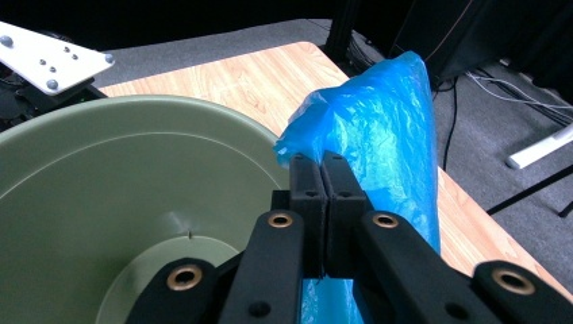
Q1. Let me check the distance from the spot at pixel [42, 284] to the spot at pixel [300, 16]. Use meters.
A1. 1.647

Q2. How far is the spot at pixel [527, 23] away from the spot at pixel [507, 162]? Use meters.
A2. 0.883

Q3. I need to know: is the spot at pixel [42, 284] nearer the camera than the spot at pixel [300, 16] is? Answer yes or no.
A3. yes

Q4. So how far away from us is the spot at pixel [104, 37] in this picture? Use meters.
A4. 1.188

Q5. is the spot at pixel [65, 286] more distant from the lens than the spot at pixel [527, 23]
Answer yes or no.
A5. no

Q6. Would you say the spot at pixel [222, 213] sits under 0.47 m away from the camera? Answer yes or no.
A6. yes

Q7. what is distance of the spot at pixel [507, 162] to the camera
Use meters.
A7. 1.327

